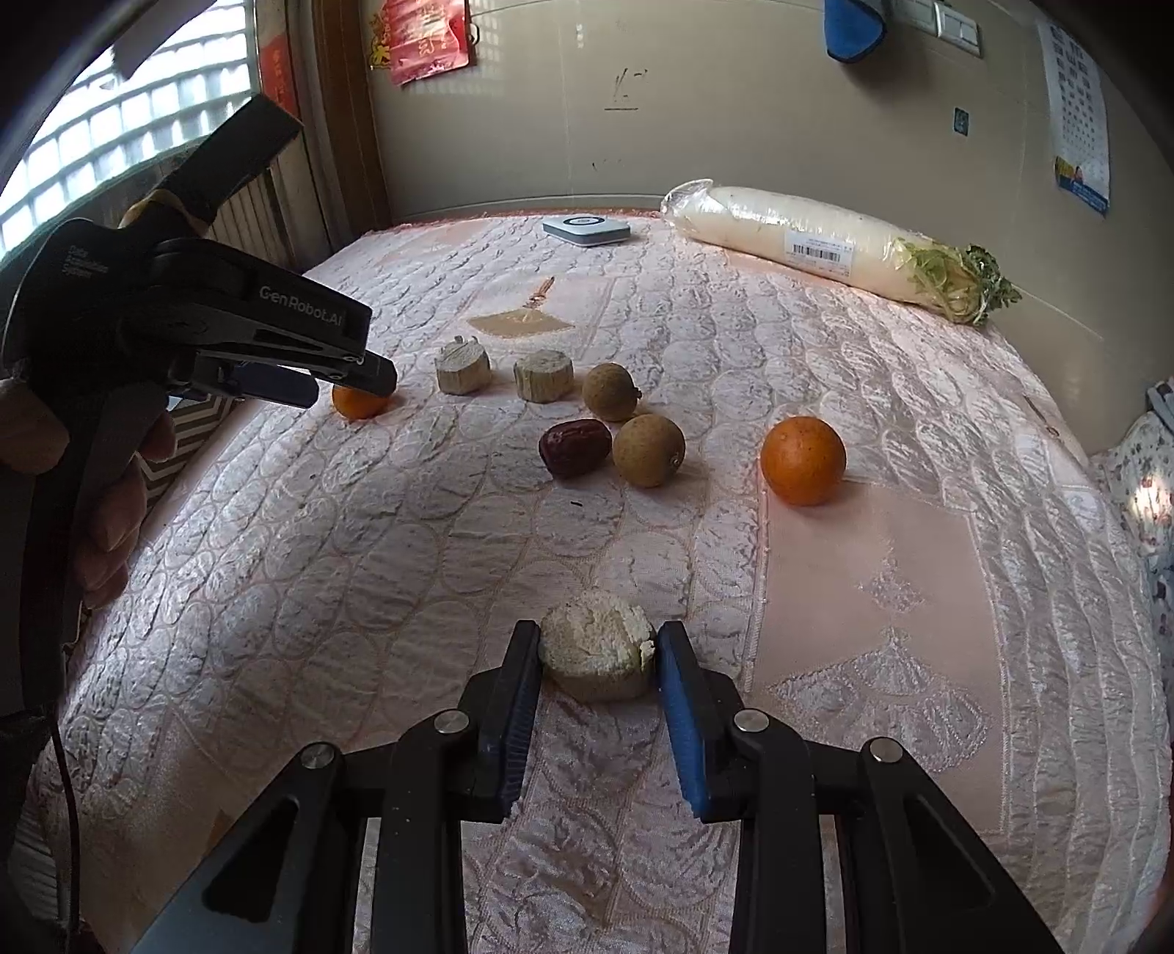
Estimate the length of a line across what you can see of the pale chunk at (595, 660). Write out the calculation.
True size ~ 3.1 cm
Opposite edges: (595, 702), (597, 589)
Apparent size = sqrt((597 - 595)**2 + (702 - 589)**2) = 113 px
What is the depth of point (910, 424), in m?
0.190
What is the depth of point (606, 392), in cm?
18.6
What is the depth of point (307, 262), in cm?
57.8
